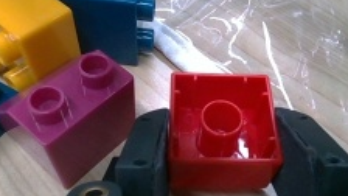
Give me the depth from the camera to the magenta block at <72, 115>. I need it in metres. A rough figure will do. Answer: That's 0.09 m.
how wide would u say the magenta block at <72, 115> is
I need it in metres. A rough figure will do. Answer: Something like 0.03 m.
